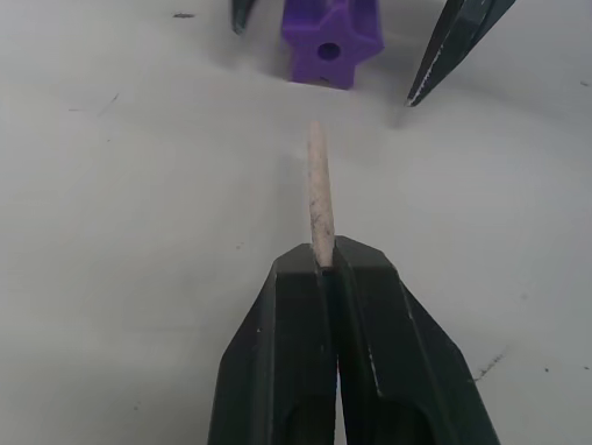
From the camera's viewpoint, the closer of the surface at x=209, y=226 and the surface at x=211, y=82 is the surface at x=209, y=226.
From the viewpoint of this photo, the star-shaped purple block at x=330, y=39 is 142 millimeters away.
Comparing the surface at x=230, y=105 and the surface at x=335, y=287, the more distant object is the surface at x=230, y=105.
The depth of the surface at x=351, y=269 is 74 millimeters.
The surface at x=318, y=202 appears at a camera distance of 116 millimeters.
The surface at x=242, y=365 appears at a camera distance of 65 millimeters.
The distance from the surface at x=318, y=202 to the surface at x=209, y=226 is 31 millimeters.
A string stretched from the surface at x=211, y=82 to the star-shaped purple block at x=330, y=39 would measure 42 millimeters.
